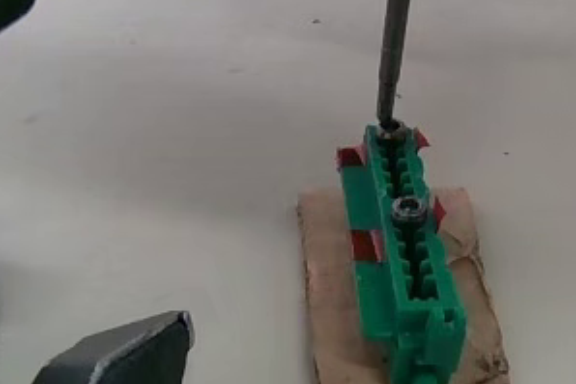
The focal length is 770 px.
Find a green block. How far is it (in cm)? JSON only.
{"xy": [414, 319], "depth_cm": 9.8}
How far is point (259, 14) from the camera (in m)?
0.19
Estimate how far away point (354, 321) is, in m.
0.11
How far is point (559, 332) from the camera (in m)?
0.12
